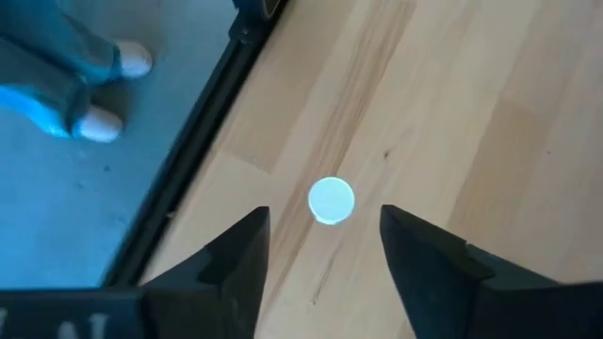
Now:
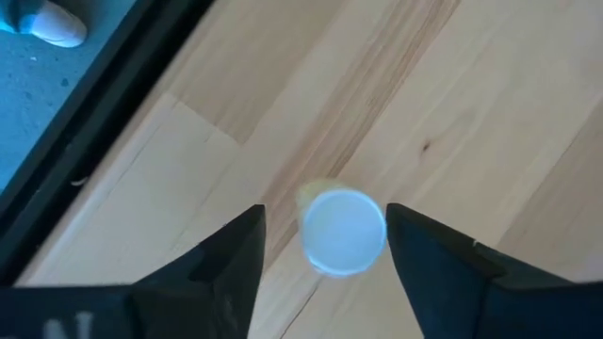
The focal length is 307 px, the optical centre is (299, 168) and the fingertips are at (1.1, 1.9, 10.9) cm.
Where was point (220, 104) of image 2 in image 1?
[252, 150]
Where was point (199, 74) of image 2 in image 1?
[237, 136]
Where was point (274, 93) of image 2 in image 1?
[284, 138]
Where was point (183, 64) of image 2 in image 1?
[227, 132]
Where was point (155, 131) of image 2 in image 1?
[215, 175]
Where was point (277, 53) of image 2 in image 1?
[282, 114]
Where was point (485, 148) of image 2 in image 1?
[425, 149]
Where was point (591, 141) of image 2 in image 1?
[496, 132]
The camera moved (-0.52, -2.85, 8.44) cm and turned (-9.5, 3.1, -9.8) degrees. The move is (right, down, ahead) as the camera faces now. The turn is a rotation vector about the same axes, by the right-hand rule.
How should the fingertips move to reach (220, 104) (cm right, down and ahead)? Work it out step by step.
Match in image 1: (252, 150)
Lens distortion: small
Corrected for the turn = (252, 150) rotated by (9.5, -3.1, 9.8) degrees = (242, 88)
Parallax in x = 242 - 220 = 22 px
Pixels from centre = 242 - 299 = -57 px
Depth = (focal length × move right - pixels from centre × move ahead) / parallax = (307 × (-0.52) - (-57) × 8.44) / 22 = (-159.64 - (-481.08)) / 22 = 321.44 / 22 = 14.6 cm
Right of the camera = (x - centre x) × depth / focal length = (220 - 299) × 14.6 / 307 = -3.8 cm
Down from the camera = (y - centre y) × depth / focal length = (104 - 168) × 14.6 / 307 = -3.0 cm
Offset = (right, down, depth) - fingertips = (-3.8, -3.0, 14.6) - (1.1, 1.9, 10.9) = (-4.9, -4.9, 3.7) cm
Between the fingers? no
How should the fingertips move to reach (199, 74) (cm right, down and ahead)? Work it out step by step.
Match in image 1: (237, 136)
Lens distortion: small
Corrected for the turn = (237, 136) rotated by (9.5, -3.1, 9.8) degrees = (228, 70)
Parallax in x = 228 - 199 = 29 px
Pixels from centre = 228 - 299 = -71 px
Depth = (focal length × move right - pixels from centre × move ahead) / parallax = (307 × (-0.52) - (-71) × 8.44) / 29 = (-159.64 - (-599.24)) / 29 = 439.6 / 29 = 15.2 cm
Right of the camera = (x - centre x) × depth / focal length = (199 - 299) × 15.2 / 307 = -5.0 cm
Down from the camera = (y - centre y) × depth / focal length = (74 - 168) × 15.2 / 307 = -4.7 cm
Offset = (right, down, depth) - fingertips = (-5.0, -4.7, 15.2) - (1.1, 1.9, 10.9) = (-6.1, -6.6, 4.3) cm
Between the fingers? no
